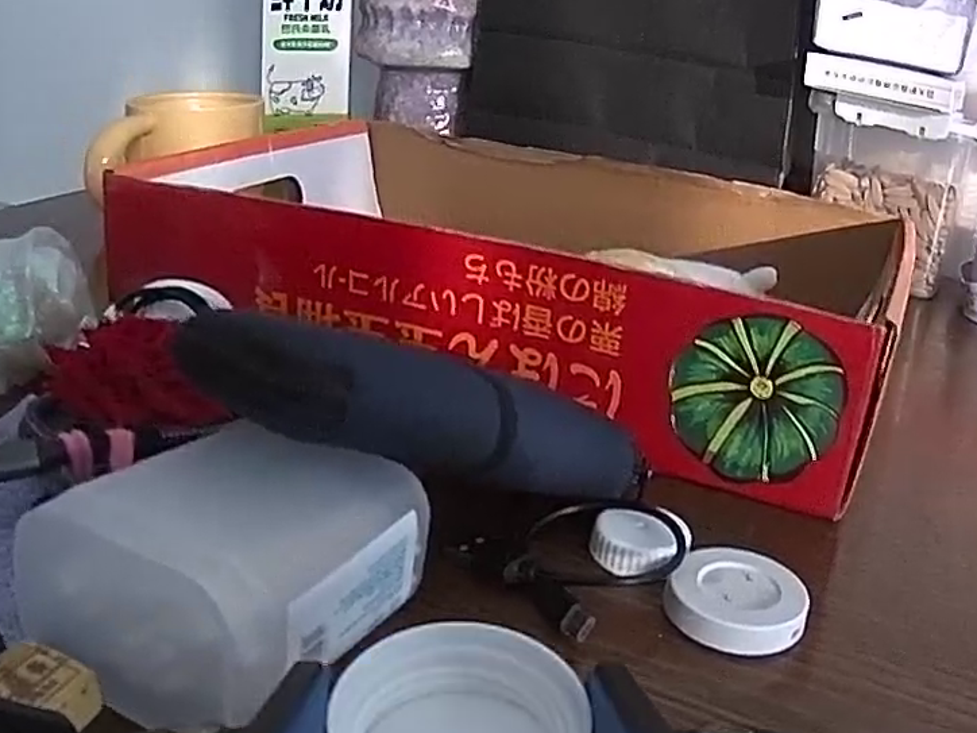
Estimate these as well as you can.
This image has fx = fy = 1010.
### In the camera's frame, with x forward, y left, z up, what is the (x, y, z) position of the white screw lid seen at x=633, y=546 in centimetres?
(28.5, -5.0, -2.7)

